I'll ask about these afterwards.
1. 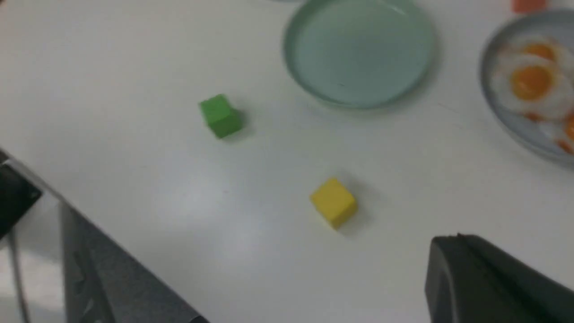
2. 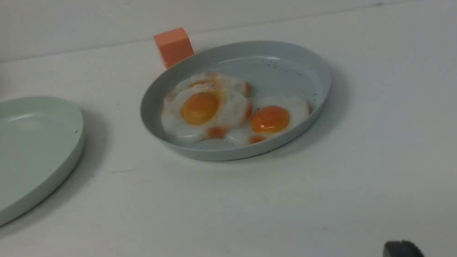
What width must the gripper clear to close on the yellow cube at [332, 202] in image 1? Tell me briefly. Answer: The true width of the yellow cube at [332, 202] in image 1 is 2 inches.
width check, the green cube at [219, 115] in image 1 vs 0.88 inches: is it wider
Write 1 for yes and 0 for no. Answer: 1
